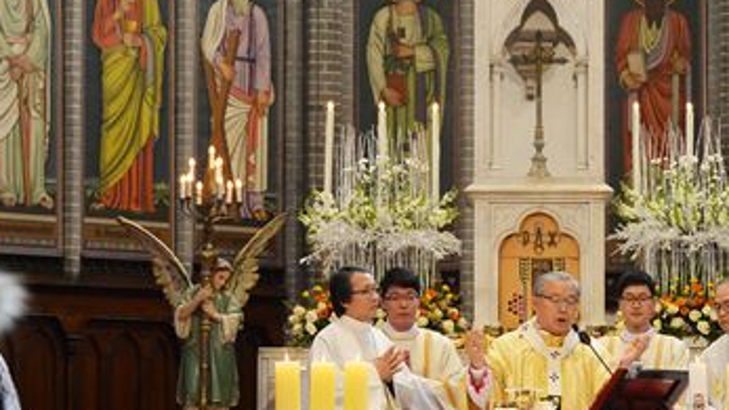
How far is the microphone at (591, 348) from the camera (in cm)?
1363.7
